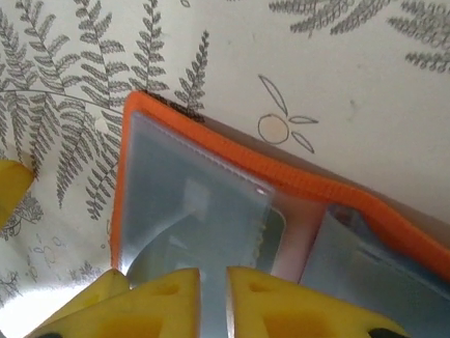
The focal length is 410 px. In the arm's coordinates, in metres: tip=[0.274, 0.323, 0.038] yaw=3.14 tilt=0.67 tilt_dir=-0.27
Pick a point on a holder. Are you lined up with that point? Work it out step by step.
Holder: at (185, 121)
Going straight down, the gripper lands at: (251, 254)
Offset right in the image ~ -0.026 m
Offset up in the image ~ 0.031 m
Image right, in the arm's axes = (cos(yaw), sin(yaw)) = (cos(3.14), sin(3.14)) = (-1.000, 0.002)
Image up, in the arm's axes = (-sin(yaw), cos(yaw)) = (-0.002, -1.000)
Move = offset right * image right + offset up * image up = -0.026 * (-1.000, 0.002) + 0.031 * (-0.002, -1.000) = (0.026, -0.031) m
Target = tip + move = (0.274, 0.323) + (0.026, -0.031) = (0.300, 0.292) m
Length of the move = sqrt(0.026**2 + (-0.031)**2) = 0.040 m
Lined up (within 0.02 m)? 0.040 >= 0.02, so no
